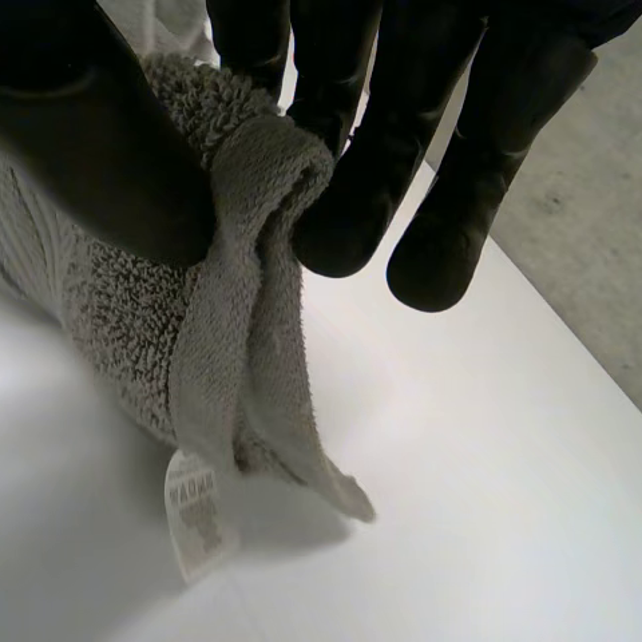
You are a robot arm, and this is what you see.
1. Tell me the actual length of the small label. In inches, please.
1.8 in
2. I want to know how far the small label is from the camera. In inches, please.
7.9 in
